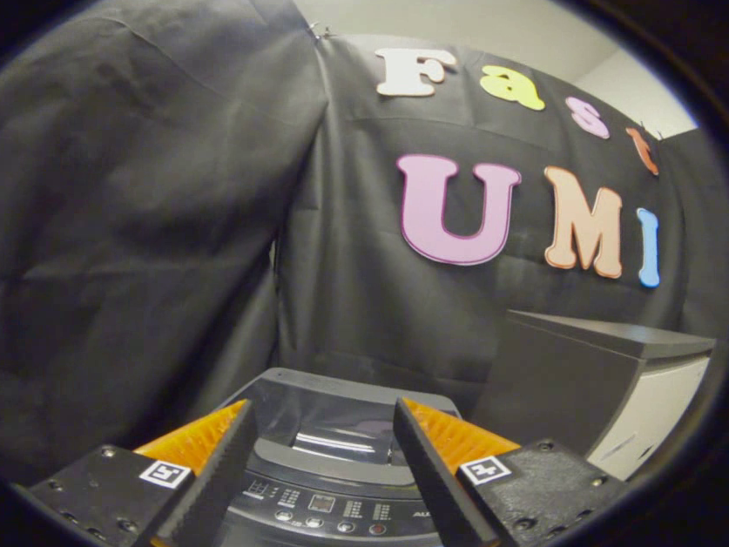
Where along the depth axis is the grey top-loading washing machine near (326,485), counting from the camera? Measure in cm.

Around 20.9 cm.

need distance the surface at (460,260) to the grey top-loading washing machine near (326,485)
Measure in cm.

Around 57.0 cm, point to point.

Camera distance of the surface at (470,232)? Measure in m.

Around 0.632 m.

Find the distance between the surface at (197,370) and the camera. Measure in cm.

The depth is 39.2 cm.

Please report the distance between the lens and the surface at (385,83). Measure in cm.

Maybe 65.8 cm.

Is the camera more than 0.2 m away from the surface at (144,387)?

yes

